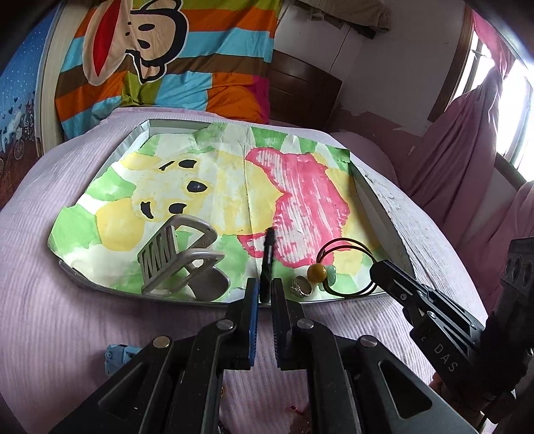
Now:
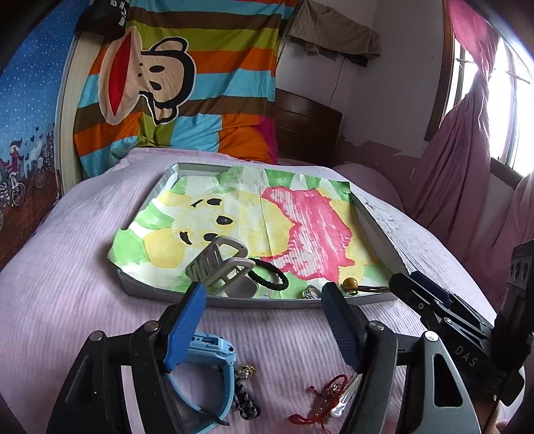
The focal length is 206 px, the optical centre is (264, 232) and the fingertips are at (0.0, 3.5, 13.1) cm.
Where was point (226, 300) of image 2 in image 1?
[184, 303]
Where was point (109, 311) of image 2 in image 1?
[55, 312]
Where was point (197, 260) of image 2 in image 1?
[149, 246]
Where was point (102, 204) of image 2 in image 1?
[57, 174]
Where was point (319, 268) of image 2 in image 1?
[310, 253]
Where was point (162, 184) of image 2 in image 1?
[127, 144]
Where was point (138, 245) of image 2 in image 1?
[88, 224]
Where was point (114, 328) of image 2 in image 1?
[61, 334]
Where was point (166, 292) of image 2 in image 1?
[107, 289]
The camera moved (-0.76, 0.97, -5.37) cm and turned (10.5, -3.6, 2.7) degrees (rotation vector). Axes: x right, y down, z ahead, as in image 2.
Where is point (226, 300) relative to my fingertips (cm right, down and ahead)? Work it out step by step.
In image 1: (184, 303)
Lens distortion: large, but it has little effect on this depth
With the camera's turn undone = (184, 303) rotated by (-10.5, 3.6, -2.7) degrees = (197, 350)
Parallax in y = 350 − 300 = 50 px
Pixels from centre = 350 − 232 = 118 px
Depth = (focal length × move down − pixels from centre × move ahead) ÷ parallax = (206 × 0.97 − 118 × (-5.37)) ÷ 50 = (199.82 − (-633.66)) ÷ 50 = 833.48 ÷ 50 = 16.7 cm
Right of the camera ≈ -3.2 cm
Down from the camera ≈ 5.8 cm
From the fingertips = (right, down, depth) − fingertips = (-3.2, 5.8, 16.7) − (0.0, 3.5, 13.1) = (-3.2, 2.3, 3.6) cm
Between the fingers? no
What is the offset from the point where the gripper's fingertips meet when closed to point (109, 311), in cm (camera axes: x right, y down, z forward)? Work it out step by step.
In image 1: (55, 312)
Lens distortion: too large to triangulate
Depth ≈ 12.7 cm
Right of the camera ≈ -13.0 cm
Down from the camera ≈ 6.6 cm
From the fingertips = (right, down, depth) − fingertips = (-13.0, 6.6, 12.7) − (0.0, 3.5, 13.1) = (-13.0, 3.1, -0.4) cm
Between the fingers? no
